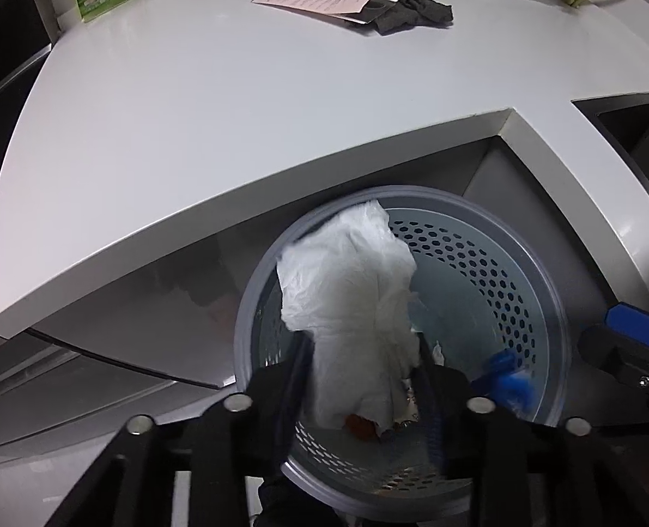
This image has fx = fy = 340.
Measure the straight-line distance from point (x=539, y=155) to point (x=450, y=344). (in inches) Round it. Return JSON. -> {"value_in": 11}
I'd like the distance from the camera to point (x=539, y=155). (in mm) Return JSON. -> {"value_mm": 228}
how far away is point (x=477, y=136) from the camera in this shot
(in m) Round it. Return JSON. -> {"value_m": 0.25}
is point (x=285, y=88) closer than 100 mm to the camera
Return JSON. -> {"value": false}
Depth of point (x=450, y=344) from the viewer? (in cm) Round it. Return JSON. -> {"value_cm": 42}
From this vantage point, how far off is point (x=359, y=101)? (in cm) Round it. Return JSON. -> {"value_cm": 22}
